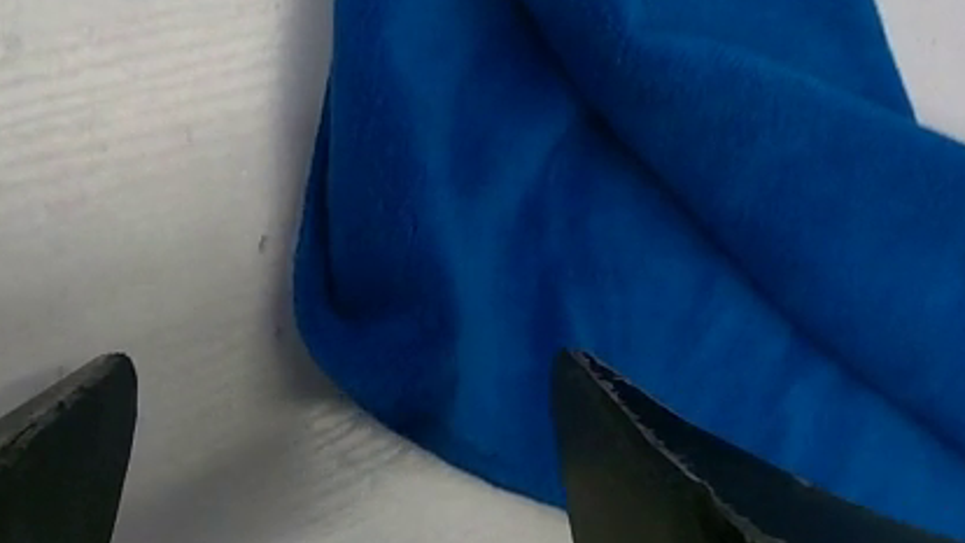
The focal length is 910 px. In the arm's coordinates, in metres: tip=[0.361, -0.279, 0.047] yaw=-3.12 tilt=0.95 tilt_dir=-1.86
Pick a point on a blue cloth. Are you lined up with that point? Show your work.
Blue cloth: pixel (621, 136)
Where the gripper would land, going straight down: (279, 344)
Offset right in the picture: about 0.078 m
Offset up in the picture: about 0.045 m
Picture right, in the arm's axes = (cos(yaw), sin(yaw)) = (cos(-3.12), sin(-3.12)) = (-1.000, -0.022)
Picture up, in the arm's axes = (-sin(yaw), cos(yaw)) = (0.022, -1.000)
Move = offset right * picture right + offset up * picture up = 0.078 * (-1.000, -0.022) + 0.045 * (0.022, -1.000) = (-0.077, -0.047) m
New position = tip + move = (0.361, -0.279) + (-0.077, -0.047) = (0.284, -0.326) m
Length of the move = sqrt((-0.077)^2 + (-0.047)^2) = 0.090 m
Lined up (within 0.02 m)? 0.090 >= 0.02, so no
